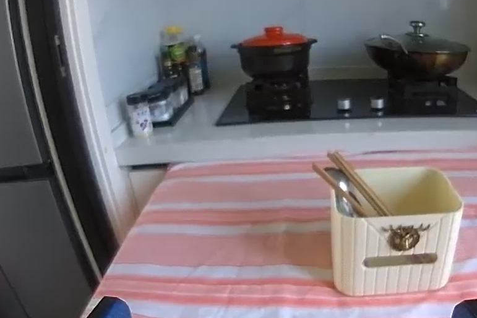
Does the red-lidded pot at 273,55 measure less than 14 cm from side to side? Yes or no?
no
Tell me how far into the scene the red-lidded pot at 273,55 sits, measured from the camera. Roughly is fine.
102 cm, roughly.
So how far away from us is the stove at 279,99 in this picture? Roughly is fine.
It's 107 cm away.
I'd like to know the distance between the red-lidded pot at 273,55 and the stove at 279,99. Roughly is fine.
That's roughly 13 cm.
